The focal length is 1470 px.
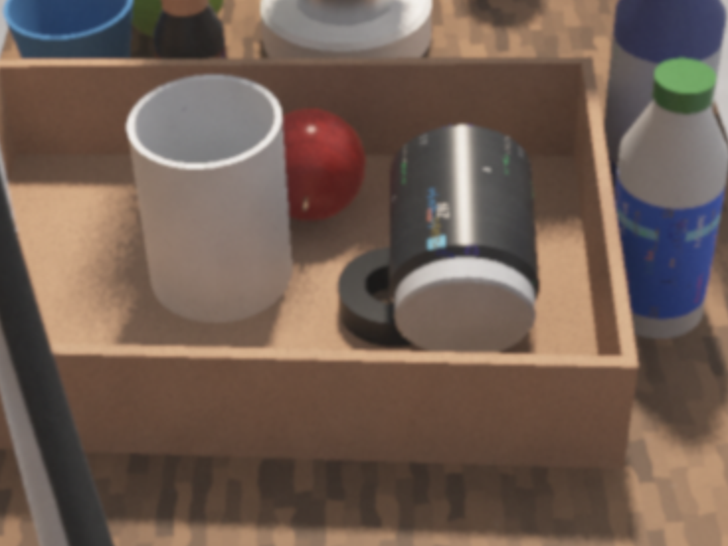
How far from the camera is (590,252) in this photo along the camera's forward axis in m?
0.86

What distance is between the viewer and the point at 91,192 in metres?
0.94

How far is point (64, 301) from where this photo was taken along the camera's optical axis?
2.838ft

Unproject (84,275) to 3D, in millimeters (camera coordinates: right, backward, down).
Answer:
(-169, -881, 2)

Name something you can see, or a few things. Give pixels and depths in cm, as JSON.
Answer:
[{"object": "bottle", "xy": [671, 200], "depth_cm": 77.3}, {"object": "mug", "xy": [218, 206], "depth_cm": 79.2}, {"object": "jar", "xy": [463, 240], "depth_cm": 76.1}]

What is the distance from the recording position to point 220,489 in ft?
2.51

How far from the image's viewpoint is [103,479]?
0.77 m

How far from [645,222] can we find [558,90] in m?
0.16

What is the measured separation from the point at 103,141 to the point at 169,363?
0.896 ft

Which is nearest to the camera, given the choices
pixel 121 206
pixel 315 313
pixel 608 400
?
pixel 608 400

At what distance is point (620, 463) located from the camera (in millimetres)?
771

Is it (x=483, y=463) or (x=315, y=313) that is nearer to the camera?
(x=483, y=463)

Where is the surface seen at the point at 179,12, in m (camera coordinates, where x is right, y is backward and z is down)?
(-0.116, -0.917, -0.164)

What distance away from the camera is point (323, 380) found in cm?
73.8

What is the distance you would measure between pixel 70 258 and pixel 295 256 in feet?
0.46

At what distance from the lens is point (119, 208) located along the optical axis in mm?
927
